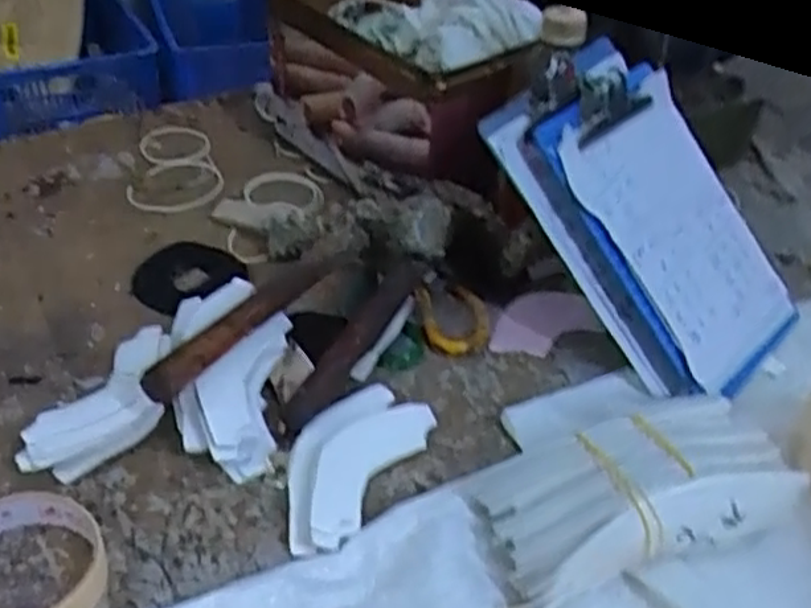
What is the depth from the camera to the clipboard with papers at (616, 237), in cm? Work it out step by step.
Opposite edges: (527, 92), (723, 395)
Actual size across the view: about 25.8 cm
Size in the image = sqrt((723 - 527)^2 + (395 - 92)^2) = 361 px
Focal length: about 840 px
Depth = focal length * actual size / size in the image = 840 * 25.8 / 361 = 60.0 cm
